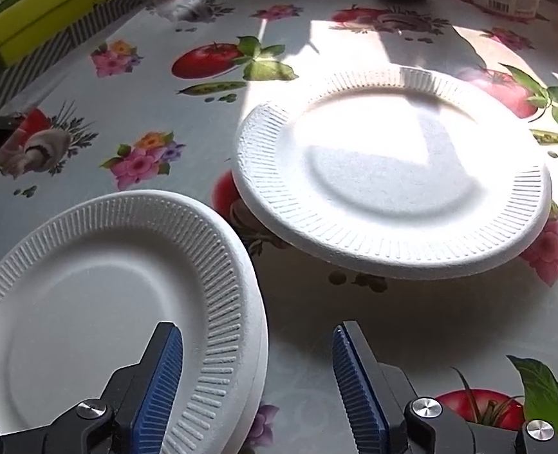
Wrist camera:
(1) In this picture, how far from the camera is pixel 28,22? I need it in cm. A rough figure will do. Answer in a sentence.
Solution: By my estimate, pixel 28,22 is 37 cm from the camera.
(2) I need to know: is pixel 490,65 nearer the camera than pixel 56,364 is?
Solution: no
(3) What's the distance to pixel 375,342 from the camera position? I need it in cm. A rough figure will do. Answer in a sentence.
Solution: The image puts pixel 375,342 at a depth of 15 cm.
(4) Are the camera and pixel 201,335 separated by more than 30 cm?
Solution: no
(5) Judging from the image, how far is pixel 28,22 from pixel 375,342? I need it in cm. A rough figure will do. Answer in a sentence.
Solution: The 3D distance between pixel 28,22 and pixel 375,342 comes to 51 cm.
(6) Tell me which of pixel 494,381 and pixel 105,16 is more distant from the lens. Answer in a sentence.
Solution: Of pixel 494,381 and pixel 105,16, the one with the larger depth is pixel 105,16.
